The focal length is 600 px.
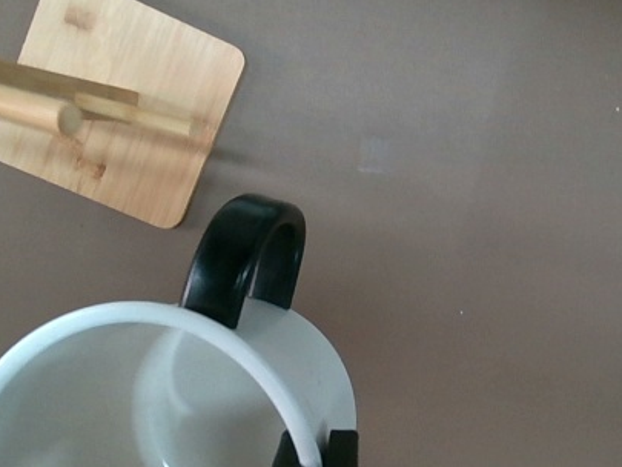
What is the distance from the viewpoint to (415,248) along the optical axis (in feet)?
1.685

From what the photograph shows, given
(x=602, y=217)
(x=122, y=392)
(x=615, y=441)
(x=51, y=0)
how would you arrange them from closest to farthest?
(x=122, y=392), (x=51, y=0), (x=602, y=217), (x=615, y=441)

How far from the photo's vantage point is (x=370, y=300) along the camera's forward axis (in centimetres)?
52.1

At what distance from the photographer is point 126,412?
19.8 centimetres

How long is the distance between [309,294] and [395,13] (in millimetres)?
246

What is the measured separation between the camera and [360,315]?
0.523 meters

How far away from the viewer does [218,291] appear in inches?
5.70

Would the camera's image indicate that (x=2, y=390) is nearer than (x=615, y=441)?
Yes

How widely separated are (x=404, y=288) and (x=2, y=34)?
0.384 meters

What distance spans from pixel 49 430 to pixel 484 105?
1.388ft

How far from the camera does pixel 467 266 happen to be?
516mm

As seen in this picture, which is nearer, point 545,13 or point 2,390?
point 2,390

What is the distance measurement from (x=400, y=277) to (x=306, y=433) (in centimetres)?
38.9

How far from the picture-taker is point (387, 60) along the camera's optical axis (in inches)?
19.24

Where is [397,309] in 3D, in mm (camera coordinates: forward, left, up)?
(522, -77, -67)

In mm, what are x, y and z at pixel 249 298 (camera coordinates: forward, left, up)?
(181, 18, -20)

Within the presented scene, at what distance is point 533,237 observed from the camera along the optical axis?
0.513 metres

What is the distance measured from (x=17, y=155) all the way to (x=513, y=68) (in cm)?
41.3

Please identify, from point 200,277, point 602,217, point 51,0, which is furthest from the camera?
point 602,217

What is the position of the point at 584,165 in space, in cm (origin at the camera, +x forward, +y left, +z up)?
(50.3, -23.9, 6.0)

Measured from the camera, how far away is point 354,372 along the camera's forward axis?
20.89 inches

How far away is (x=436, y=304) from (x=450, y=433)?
0.412 feet

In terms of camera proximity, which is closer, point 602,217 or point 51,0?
point 51,0
